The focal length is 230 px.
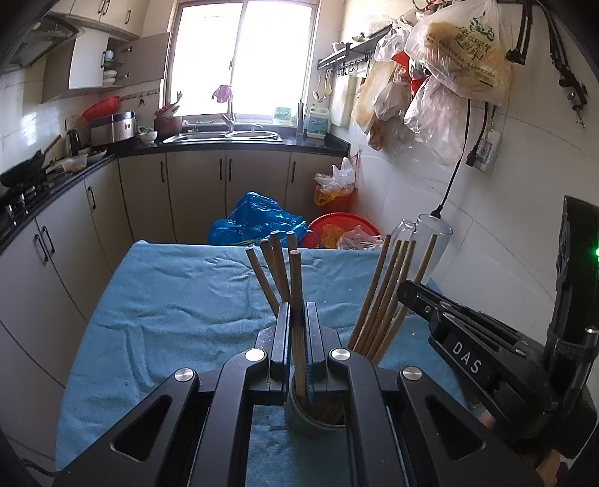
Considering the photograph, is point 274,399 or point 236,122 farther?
point 236,122

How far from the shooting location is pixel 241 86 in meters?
1.44

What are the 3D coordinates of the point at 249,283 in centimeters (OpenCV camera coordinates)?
(-8.7, 6.1, 41.2)

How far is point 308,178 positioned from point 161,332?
122.5 cm

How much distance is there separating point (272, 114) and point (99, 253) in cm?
157.9

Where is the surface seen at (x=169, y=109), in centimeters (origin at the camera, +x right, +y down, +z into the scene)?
(-88.9, -97.7, 119.8)

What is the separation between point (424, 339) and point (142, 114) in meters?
2.13

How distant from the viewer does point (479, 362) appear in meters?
0.06

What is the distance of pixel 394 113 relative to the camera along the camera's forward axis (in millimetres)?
697

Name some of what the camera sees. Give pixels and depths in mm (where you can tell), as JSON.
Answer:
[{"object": "round grey utensil holder", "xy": [300, 420]}, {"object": "blue cloth", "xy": [169, 300], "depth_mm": 344}, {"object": "red basin", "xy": [346, 226], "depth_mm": 931}, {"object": "blue bag", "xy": [258, 221], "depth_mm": 812}]

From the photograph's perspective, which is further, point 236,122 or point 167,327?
point 236,122

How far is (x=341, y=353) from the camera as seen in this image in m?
0.08

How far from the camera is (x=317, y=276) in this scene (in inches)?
17.88

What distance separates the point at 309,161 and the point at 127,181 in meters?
1.16

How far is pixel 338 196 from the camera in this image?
115.8 cm

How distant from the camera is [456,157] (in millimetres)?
487

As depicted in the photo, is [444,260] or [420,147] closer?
[444,260]

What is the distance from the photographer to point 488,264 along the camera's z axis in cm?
43.2
